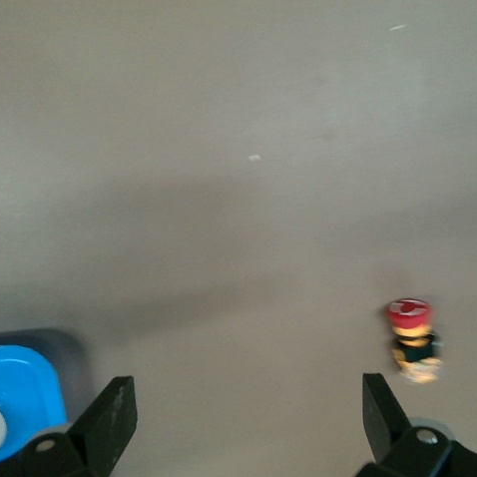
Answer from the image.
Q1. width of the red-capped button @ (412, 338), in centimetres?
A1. ~4.4 centimetres.

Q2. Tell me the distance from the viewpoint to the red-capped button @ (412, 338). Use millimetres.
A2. ~367 millimetres.

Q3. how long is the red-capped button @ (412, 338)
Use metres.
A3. ~0.083 metres.

